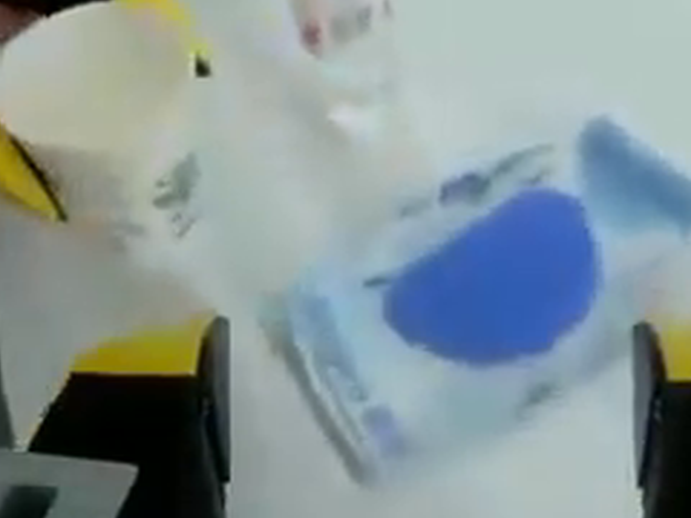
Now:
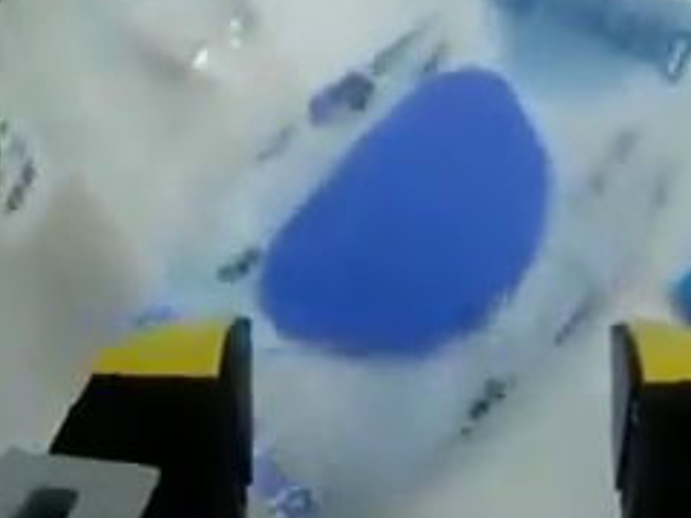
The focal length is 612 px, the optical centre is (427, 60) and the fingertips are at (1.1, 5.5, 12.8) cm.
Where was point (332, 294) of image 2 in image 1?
[438, 315]
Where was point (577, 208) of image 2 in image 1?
[613, 299]
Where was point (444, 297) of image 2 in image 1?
[514, 334]
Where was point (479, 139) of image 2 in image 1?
[557, 240]
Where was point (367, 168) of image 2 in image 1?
[476, 240]
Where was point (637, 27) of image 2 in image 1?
[676, 198]
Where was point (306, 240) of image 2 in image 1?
[426, 277]
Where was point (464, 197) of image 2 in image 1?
[543, 274]
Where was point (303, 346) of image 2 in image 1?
[409, 343]
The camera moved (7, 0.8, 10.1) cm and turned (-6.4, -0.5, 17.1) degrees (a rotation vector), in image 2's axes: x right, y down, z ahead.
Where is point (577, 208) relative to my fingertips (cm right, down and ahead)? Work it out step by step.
Match in image 1: (613, 299)
Lens distortion: too large to triangulate
Estimated depth ≈ 17.4 cm
Right of the camera ≈ 4.4 cm
Down from the camera ≈ 4.4 cm
From the fingertips = (right, down, depth) - fingertips = (4.4, 4.4, 17.4) - (1.1, 5.5, 12.8) = (3.3, -1.1, 4.6) cm
Is that point where the fingertips would close? no
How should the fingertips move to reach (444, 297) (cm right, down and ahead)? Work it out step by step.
Match in image 1: (514, 334)
Lens distortion: too large to triangulate
Estimated depth ≈ 16.8 cm
Right of the camera ≈ 0.5 cm
Down from the camera ≈ 6.9 cm
From the fingertips = (right, down, depth) - fingertips = (0.5, 6.9, 16.8) - (1.1, 5.5, 12.8) = (-0.6, 1.4, 4.0) cm
Is that point where the fingertips would close? no
